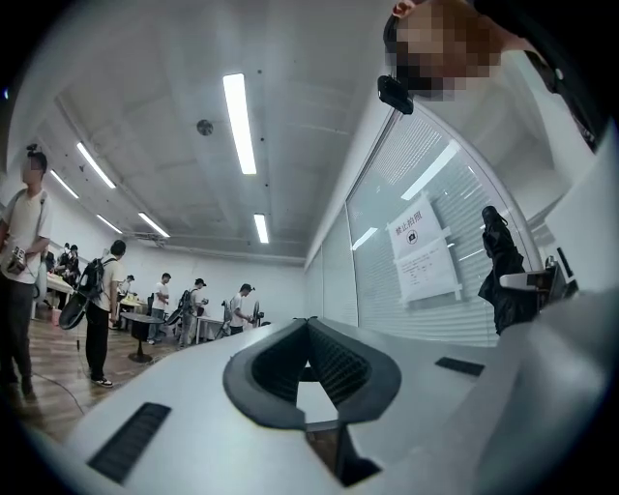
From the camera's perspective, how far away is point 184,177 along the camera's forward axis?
8.101 ft

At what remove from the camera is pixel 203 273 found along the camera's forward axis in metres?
4.081

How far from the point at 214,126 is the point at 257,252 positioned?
338.1 centimetres

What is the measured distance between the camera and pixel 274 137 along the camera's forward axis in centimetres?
194.7

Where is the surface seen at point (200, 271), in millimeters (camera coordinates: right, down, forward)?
(-3496, 817, 4078)

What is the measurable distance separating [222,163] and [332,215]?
2.307 metres

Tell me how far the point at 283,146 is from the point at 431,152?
220.5 centimetres

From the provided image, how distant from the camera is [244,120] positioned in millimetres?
1093

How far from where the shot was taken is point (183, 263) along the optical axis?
402.1 cm

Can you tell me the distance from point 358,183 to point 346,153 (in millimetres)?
579

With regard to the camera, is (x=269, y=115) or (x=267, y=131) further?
(x=267, y=131)

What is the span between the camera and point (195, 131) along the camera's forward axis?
1661mm

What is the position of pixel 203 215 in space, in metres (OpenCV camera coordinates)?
(-3.117, -0.926, 3.751)

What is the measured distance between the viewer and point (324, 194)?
2.605 metres

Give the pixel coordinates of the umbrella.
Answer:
(503, 270)

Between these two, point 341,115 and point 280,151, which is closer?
point 341,115

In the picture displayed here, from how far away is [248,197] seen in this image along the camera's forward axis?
324.8 cm

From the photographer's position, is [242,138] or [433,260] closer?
[433,260]
